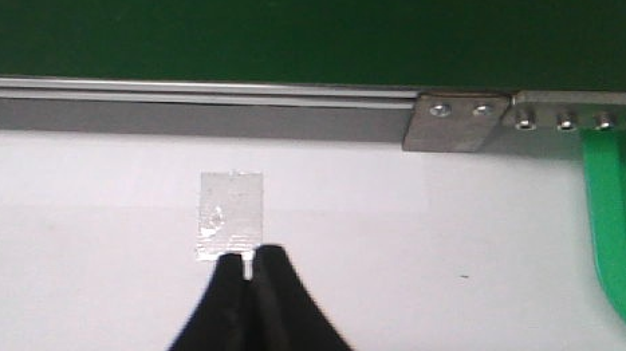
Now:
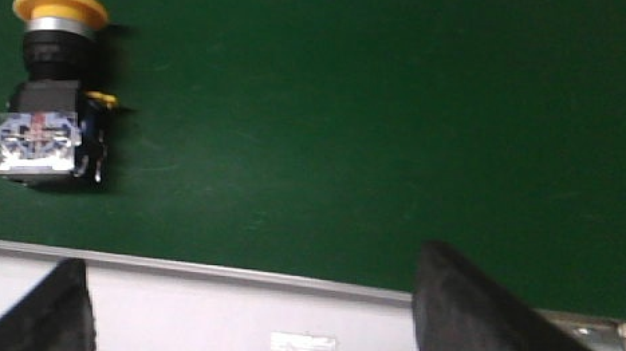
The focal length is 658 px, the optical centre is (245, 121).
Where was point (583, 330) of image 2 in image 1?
[482, 107]
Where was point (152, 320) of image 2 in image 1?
[82, 173]
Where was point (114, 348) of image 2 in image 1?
[45, 201]
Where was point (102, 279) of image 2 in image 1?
[30, 139]
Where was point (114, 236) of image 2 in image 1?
[32, 61]
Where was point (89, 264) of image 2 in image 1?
[16, 126]
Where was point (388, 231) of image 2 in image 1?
[298, 33]
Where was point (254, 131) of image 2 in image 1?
out of view
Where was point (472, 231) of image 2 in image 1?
[377, 26]
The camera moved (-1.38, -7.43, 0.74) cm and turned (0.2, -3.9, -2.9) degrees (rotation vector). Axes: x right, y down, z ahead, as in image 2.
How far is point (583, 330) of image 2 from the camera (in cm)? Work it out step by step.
Same point in image 1: (482, 107)
Lens distortion: small
Without the rotation = (482, 107) rotated by (-0.2, 3.9, 2.9) degrees = (534, 122)
Shift in y = 122 − 330 = -208 px
Pixels from centre = 122 − 121 = 1 px
Depth = (focal length × move down − pixels from centre × move ahead) / shift = (658 × (-7.43) − 1 × 0.74) / (-208) = (-4888.94 − 0.74) / (-208) = -4889.68 / (-208) = 23.5 cm
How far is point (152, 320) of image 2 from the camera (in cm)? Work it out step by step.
Same point in image 1: (82, 173)
Lens distortion: small
Without the rotation = (82, 173) rotated by (-0.2, 3.9, 2.9) degrees = (126, 167)
Shift in y = 167 − 320 = -153 px
Pixels from centre = 167 − 121 = 46 px
Depth = (focal length × move down − pixels from centre × move ahead) / shift = (658 × (-7.43) − 46 × 0.74) / (-153) = (-4888.94 − 34.04) / (-153) = -4922.98 / (-153) = 32.2 cm
